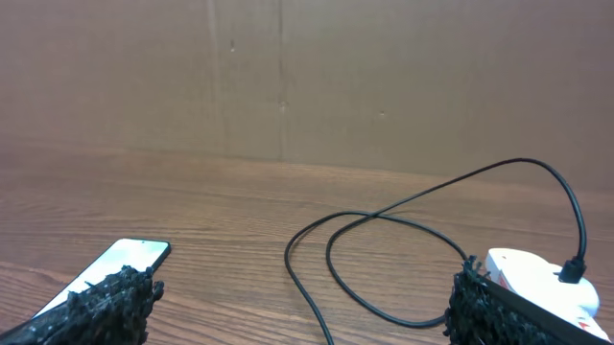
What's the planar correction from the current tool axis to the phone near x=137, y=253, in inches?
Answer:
8.1 in to the left; 7.0 in down
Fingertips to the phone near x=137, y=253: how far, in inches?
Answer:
14.0 in
